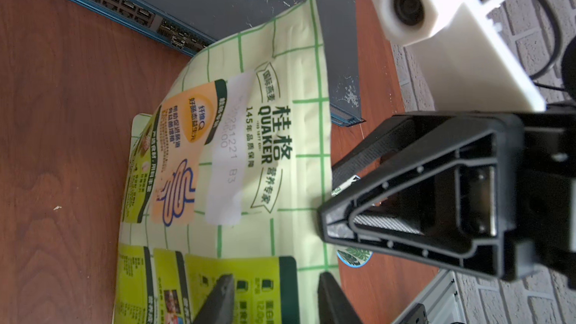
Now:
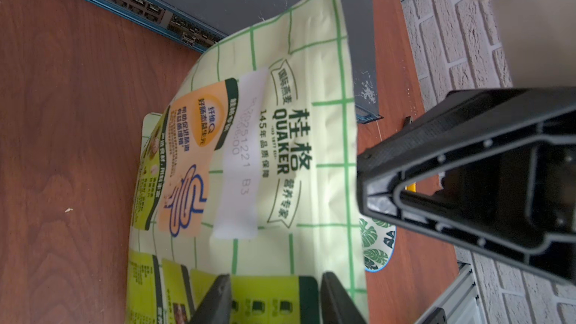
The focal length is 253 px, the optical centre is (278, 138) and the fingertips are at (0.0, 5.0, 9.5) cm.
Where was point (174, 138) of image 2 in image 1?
[166, 135]
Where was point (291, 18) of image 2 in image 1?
[275, 26]
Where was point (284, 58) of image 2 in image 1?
[268, 61]
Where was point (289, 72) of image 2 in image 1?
[272, 74]
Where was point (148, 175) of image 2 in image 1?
[139, 171]
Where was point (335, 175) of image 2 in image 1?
[312, 164]
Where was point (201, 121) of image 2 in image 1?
[192, 119]
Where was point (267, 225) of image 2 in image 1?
[250, 210]
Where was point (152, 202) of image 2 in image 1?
[143, 196]
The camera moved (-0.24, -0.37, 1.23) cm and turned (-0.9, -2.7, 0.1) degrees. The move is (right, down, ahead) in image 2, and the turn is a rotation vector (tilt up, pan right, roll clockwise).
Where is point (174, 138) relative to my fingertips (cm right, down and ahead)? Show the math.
Same point in image 1: (166, 135)
Lens distortion: small
Without the rotation = (166, 135) rotated by (0.9, 2.7, -0.1) degrees = (180, 131)
Disparity in y = 131 - 138 = -7 px, too small to triangulate
Depth ≈ 14.4 cm
Right of the camera = (x - centre x) × depth / focal length = (174 - 278) × 14.4 / 253 = -5.9 cm
Down from the camera = (y - centre y) × depth / focal length = (138 - 138) × 14.4 / 253 = 0.0 cm
Offset = (right, down, depth) - fingertips = (-5.9, 0.0, 14.4) - (0.0, 5.0, 9.5) = (-5.9, -5.0, 4.9) cm
Is that point where the fingertips would close? no
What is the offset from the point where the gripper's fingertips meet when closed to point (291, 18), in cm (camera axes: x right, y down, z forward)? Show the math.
Same point in image 1: (275, 26)
Lens distortion: small
Without the rotation = (275, 26) rotated by (0.9, 2.7, -0.1) degrees = (287, 21)
Disparity in x = 287 - 291 = -4 px, too small to triangulate
Depth ≈ 10.6 cm
Right of the camera ≈ 0.5 cm
Down from the camera ≈ -4.7 cm
Offset = (right, down, depth) - fingertips = (0.5, -4.7, 10.6) - (0.0, 5.0, 9.5) = (0.5, -9.7, 1.1) cm
Is that point where the fingertips would close? no
